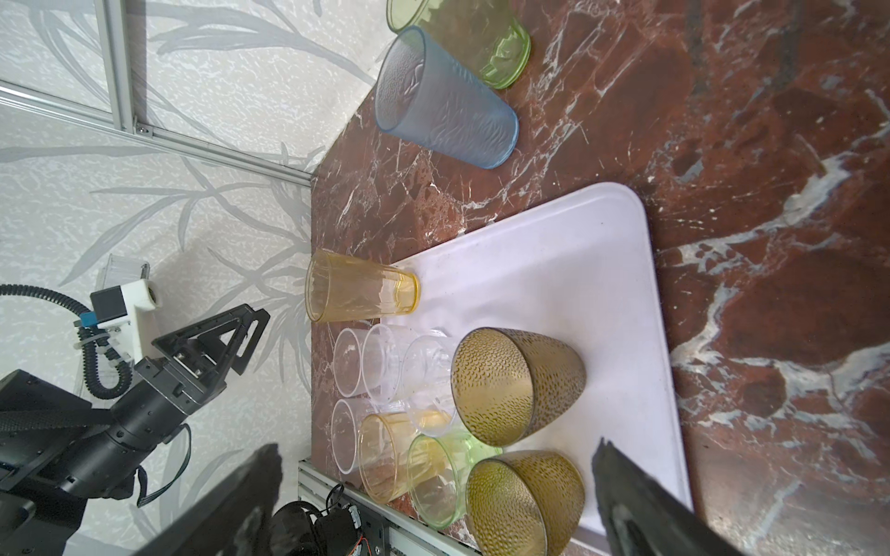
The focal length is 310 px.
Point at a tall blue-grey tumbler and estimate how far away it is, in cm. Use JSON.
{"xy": [437, 107], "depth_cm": 27.0}
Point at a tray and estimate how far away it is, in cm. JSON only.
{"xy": [554, 273], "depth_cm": 29.6}
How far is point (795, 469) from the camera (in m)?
0.18
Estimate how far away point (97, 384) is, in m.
0.31
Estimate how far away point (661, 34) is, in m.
0.25
